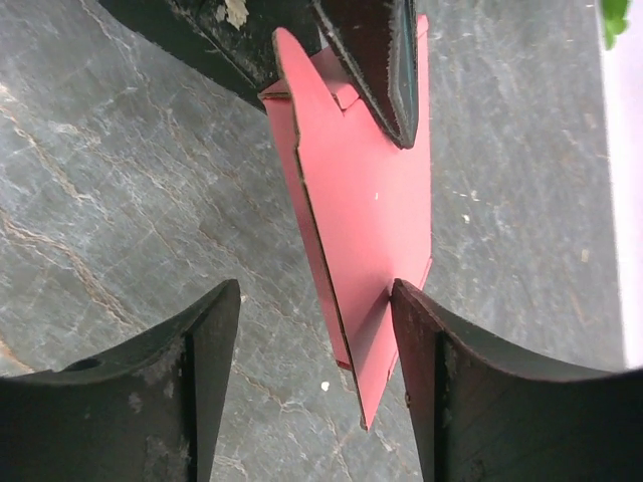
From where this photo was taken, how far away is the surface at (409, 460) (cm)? 35.3 cm
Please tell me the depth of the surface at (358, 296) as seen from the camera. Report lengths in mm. 129 mm
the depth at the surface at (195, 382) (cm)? 9.7 cm
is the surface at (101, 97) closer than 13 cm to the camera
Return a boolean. false
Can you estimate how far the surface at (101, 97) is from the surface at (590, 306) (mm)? 658 mm
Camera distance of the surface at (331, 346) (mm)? 286 mm
